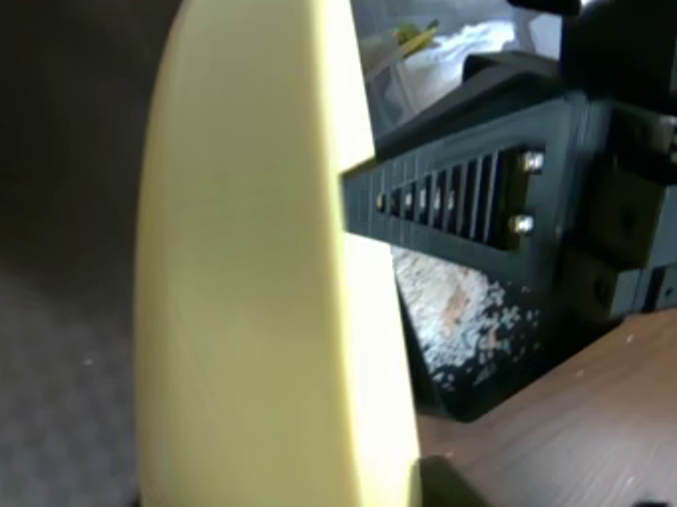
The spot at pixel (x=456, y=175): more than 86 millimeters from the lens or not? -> Yep.
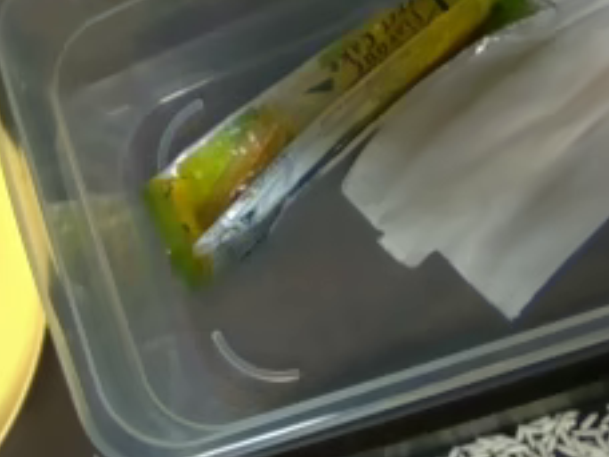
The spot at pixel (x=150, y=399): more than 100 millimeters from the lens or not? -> Yep.
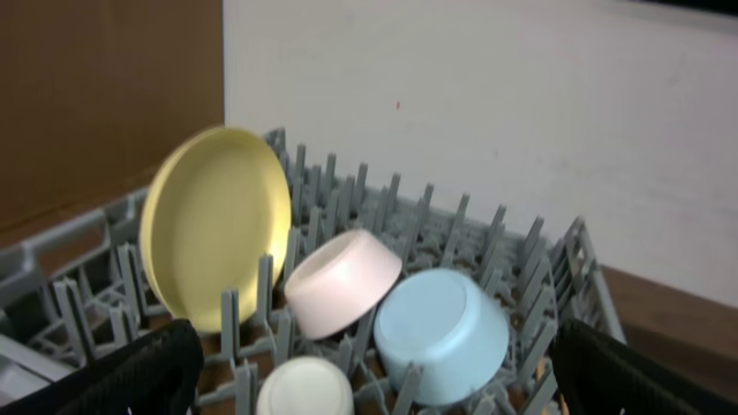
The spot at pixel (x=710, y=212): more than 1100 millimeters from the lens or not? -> Nope.
